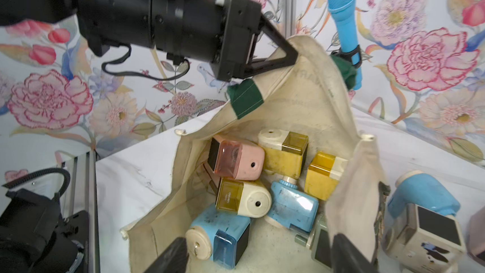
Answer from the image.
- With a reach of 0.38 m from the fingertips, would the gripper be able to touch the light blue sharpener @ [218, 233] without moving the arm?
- Yes
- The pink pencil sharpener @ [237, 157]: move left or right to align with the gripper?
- Right
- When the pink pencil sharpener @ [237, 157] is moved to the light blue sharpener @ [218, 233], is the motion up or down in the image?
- Down
